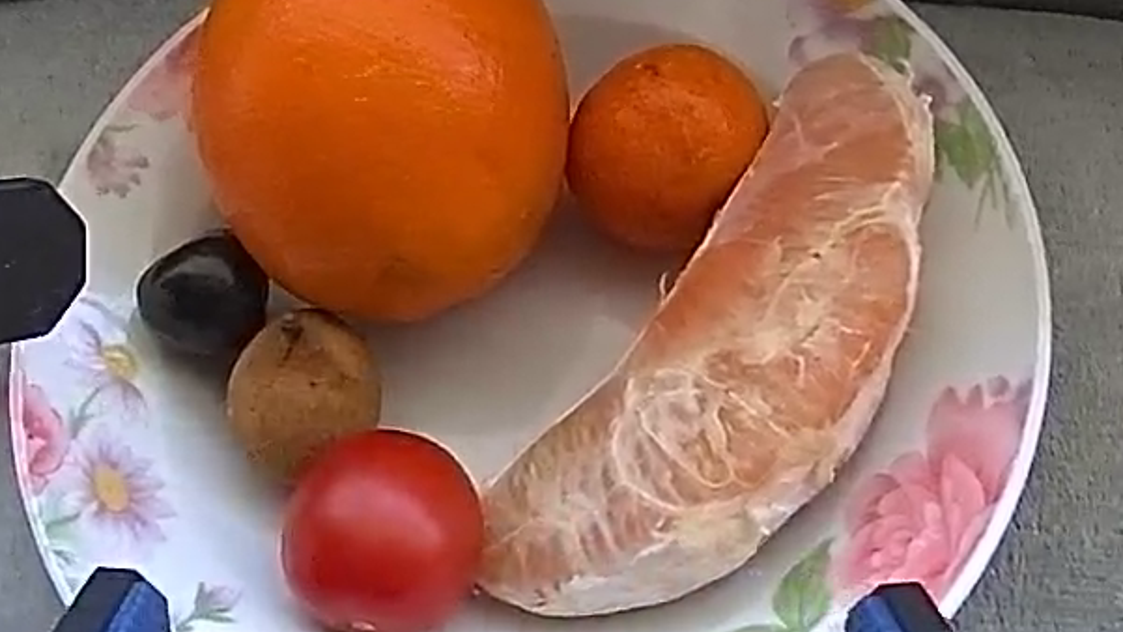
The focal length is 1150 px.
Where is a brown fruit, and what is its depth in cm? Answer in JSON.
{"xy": [299, 393], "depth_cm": 19.0}
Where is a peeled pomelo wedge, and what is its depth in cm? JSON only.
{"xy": [735, 371], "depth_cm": 16.7}
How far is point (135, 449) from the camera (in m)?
0.197
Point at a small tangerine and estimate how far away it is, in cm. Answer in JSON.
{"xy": [664, 146], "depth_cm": 19.1}
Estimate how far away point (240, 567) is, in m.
0.189
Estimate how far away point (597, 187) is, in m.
0.200
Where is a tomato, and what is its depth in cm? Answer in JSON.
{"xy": [383, 533], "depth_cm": 17.3}
